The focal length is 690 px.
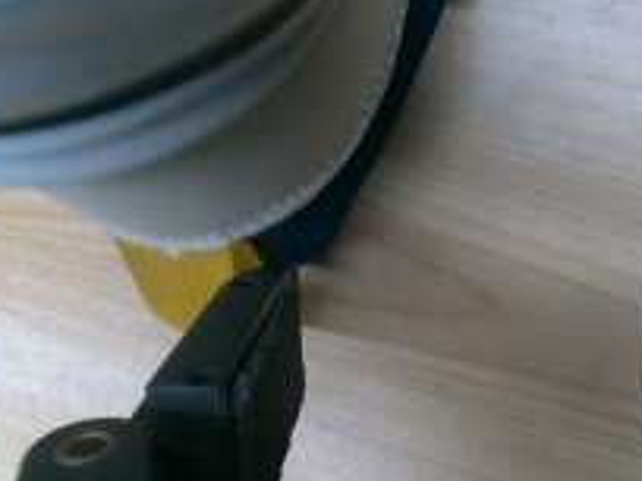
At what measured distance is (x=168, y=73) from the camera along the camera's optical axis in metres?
0.057

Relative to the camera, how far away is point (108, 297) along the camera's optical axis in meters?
0.170

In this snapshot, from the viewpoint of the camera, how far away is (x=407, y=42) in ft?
0.368

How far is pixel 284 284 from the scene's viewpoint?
0.094 meters

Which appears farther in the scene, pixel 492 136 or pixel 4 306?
pixel 4 306

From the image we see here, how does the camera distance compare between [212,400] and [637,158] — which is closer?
[212,400]

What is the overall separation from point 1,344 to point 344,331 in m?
0.085

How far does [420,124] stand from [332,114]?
0.067 meters

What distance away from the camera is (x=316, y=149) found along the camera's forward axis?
0.308 feet

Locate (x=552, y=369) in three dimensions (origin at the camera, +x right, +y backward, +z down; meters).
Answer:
(0.049, -0.139, 0.027)

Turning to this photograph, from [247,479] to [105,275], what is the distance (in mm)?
109

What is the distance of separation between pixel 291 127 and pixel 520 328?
80 millimetres

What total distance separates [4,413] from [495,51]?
0.143 meters

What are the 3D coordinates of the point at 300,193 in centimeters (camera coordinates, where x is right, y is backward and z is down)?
(-0.3, -10.2, -0.7)

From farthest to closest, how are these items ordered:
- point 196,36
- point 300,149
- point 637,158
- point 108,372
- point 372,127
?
1. point 108,372
2. point 637,158
3. point 372,127
4. point 300,149
5. point 196,36

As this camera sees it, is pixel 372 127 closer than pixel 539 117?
Yes

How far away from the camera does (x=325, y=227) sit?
0.106 metres

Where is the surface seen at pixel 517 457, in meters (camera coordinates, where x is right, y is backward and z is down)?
(0.042, -0.139, 0.046)

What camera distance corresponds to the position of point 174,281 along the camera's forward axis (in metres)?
0.098

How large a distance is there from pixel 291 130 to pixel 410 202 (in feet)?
0.232

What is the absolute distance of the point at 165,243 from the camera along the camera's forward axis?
8.9 centimetres

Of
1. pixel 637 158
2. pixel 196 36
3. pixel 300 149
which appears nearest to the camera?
pixel 196 36

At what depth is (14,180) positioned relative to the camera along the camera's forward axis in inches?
2.74
